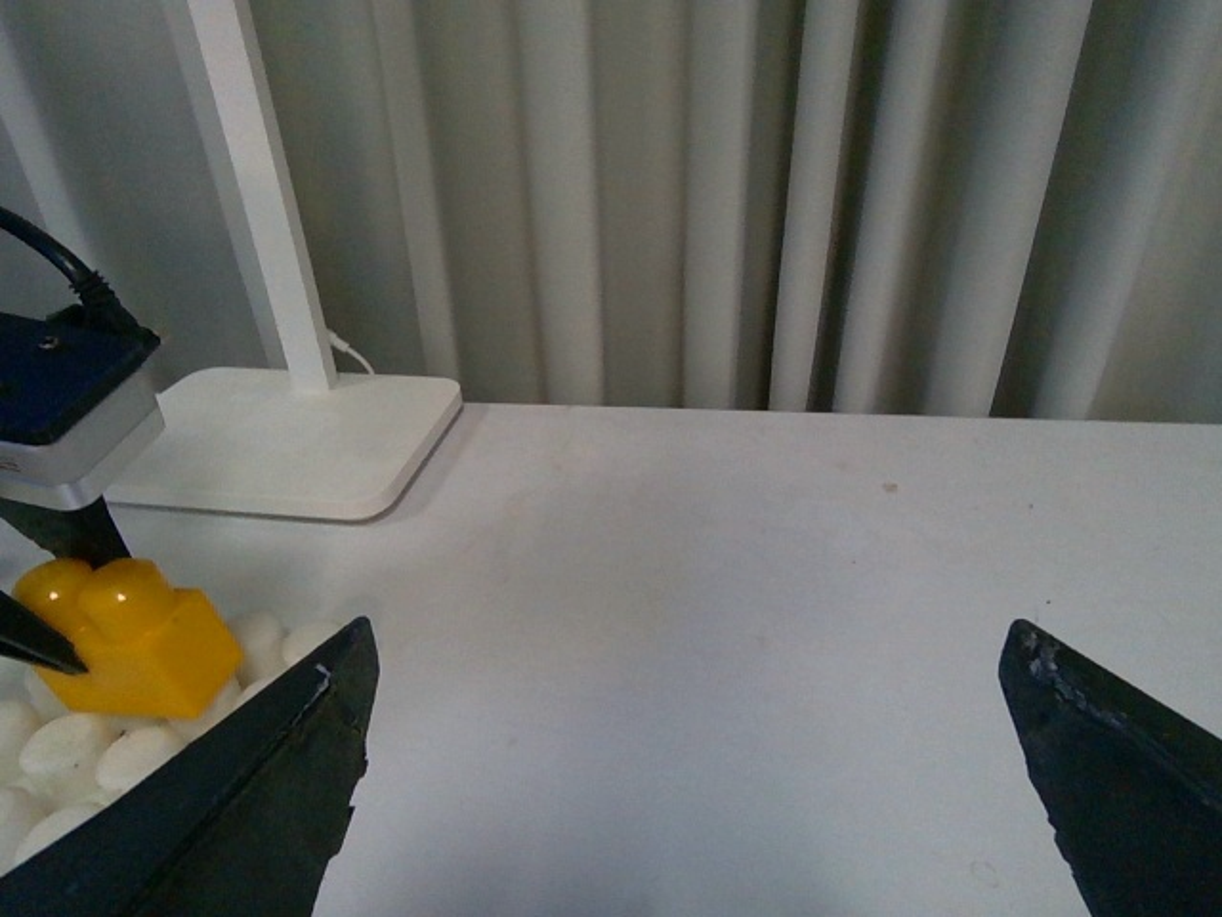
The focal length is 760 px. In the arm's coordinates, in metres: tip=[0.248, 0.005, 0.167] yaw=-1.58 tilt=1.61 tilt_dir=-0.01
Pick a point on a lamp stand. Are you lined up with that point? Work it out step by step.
Lamp stand: pixel (285, 440)
Going straight down, the gripper lands: below the picture
Offset right in the picture ≈ -0.215 m
Offset up in the picture ≈ 0.340 m
Picture right, in the arm's axes = (cos(yaw), sin(yaw)) = (cos(-1.58), sin(-1.58)) = (-0.009, -1.000)
Picture up, in the arm's axes = (-sin(yaw), cos(yaw)) = (1.000, -0.009)
Move = offset right × picture right + offset up × picture up = -0.215 × (-0.009, -1.000) + 0.340 × (1.000, -0.009) = (0.342, 0.212) m
Goal = tip + move = (0.248, 0.005) + (0.342, 0.212) = (0.590, 0.217) m
Distance to move = √(0.342² + 0.212²) = 0.402 m
Lined up (within 0.02 m)? 0.402 ≥ 0.02, so no
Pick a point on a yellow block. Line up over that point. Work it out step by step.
Yellow block: pixel (123, 639)
Going straight down, the gripper lands: below the picture
Offset right in the picture ≈ -0.171 m
Offset up in the picture ≈ 0.111 m
Picture right, in the arm's axes = (cos(yaw), sin(yaw)) = (cos(-1.58), sin(-1.58)) = (-0.009, -1.000)
Picture up, in the arm's axes = (-sin(yaw), cos(yaw)) = (1.000, -0.009)
Move = offset right × picture right + offset up × picture up = -0.171 × (-0.009, -1.000) + 0.111 × (1.000, -0.009) = (0.113, 0.170) m
Goal = tip + move = (0.248, 0.005) + (0.113, 0.170) = (0.361, 0.175) m
Distance to move = √(0.113² + 0.170²) = 0.204 m
Already lined up (within 0.02 m)? 0.204 ≥ 0.02, so no
